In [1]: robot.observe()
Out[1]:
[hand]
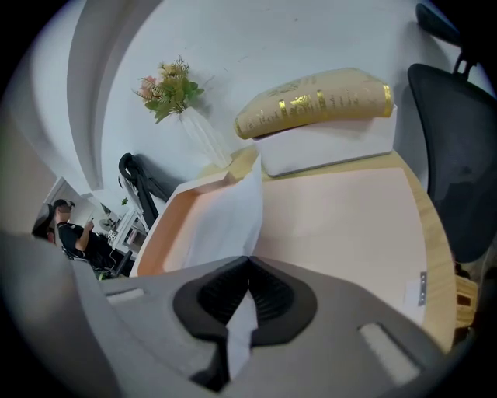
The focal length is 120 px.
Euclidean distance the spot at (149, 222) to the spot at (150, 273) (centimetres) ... 48.7
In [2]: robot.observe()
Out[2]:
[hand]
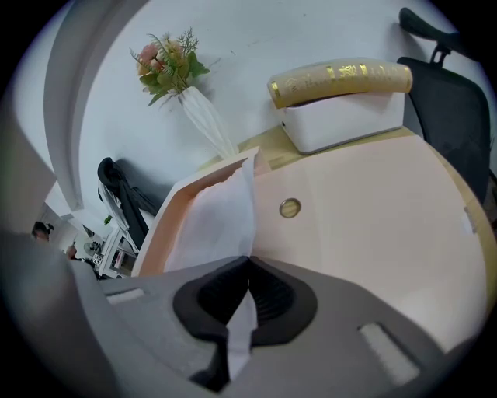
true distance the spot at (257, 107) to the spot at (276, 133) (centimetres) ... 10.0
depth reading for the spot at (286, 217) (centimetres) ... 14.7
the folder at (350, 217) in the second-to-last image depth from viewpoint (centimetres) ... 12.4
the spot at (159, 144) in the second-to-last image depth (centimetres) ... 45.7
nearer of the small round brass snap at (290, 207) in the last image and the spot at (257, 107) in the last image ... small round brass snap at (290, 207) in the last image
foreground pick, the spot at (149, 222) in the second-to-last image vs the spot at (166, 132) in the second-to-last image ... spot at (166, 132) in the second-to-last image
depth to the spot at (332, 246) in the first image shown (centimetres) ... 11.9
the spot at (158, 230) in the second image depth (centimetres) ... 17.7
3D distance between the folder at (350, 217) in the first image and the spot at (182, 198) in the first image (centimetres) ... 38.5
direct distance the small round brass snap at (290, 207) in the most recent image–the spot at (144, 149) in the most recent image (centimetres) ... 58.4
